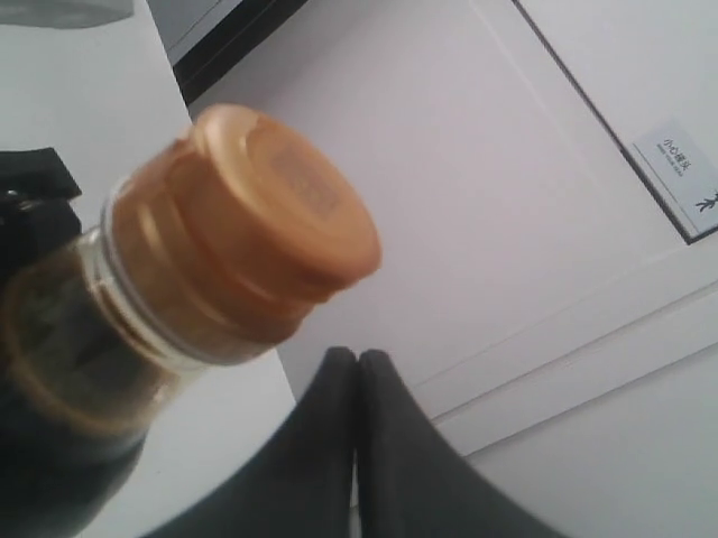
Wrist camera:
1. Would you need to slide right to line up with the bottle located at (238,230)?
nope
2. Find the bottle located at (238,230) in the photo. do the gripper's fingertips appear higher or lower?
In the photo, the gripper's fingertips appear lower than the bottle located at (238,230).
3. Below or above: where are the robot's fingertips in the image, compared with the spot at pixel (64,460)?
The robot's fingertips appear above the spot at pixel (64,460) in the image.
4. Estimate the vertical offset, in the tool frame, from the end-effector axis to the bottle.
A correction of 0.044 m up.
